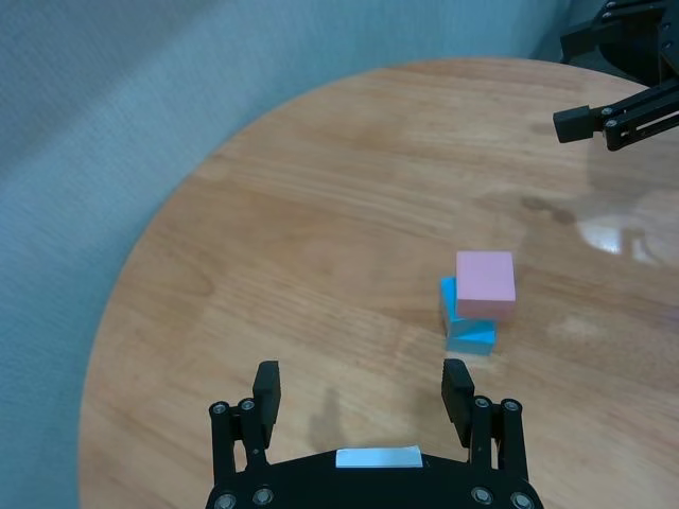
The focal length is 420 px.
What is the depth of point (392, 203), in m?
0.38
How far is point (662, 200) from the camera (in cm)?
32.4
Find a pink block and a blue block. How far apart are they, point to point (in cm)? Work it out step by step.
Pink block: at (486, 292), depth ≈ 23.3 cm
Blue block: at (468, 336), depth ≈ 27.6 cm
Offset in the image plane ≈ 3.3 cm
Depth offset = 27.6 − 23.3 = 4.3 cm
Total distance = √(offset in the image plane² + depth offset²) = √(3.3² + 4.3²) = 5.4 cm
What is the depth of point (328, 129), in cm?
43.8
